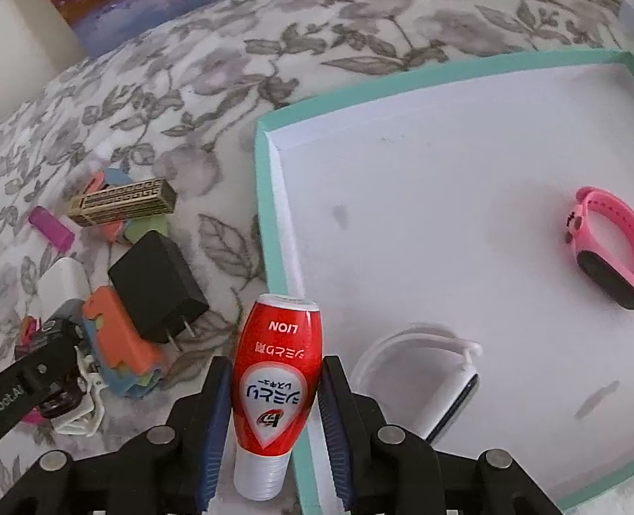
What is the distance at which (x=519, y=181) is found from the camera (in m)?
0.179

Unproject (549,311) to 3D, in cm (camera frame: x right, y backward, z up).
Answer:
(11.6, -15.1, -2.5)

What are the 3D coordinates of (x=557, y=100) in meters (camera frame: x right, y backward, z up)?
(0.167, -0.191, 0.106)

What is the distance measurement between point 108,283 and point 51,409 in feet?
0.334

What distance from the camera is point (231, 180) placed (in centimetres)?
22.8

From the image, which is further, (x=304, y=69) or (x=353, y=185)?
(x=304, y=69)

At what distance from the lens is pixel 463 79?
7.64 inches

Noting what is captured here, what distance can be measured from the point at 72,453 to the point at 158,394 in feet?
0.304

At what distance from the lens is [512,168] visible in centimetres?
18.3

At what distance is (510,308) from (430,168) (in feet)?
0.287

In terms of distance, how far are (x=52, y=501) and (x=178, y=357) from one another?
15.1cm

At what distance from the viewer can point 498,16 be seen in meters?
0.236

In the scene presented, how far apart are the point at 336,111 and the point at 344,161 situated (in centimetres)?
3.2

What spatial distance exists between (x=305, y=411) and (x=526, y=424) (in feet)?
0.357

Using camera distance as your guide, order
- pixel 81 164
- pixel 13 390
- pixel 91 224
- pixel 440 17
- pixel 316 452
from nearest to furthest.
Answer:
pixel 13 390 < pixel 316 452 < pixel 91 224 < pixel 440 17 < pixel 81 164

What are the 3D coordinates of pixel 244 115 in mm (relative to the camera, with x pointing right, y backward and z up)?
(-51, -249, 105)

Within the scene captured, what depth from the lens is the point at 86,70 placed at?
0.387 metres

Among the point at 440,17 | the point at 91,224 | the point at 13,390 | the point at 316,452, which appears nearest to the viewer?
the point at 13,390

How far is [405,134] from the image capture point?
8.13 inches

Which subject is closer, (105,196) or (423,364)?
(423,364)

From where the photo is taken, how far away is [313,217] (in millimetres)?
200

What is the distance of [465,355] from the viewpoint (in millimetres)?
127

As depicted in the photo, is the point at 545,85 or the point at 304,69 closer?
the point at 545,85
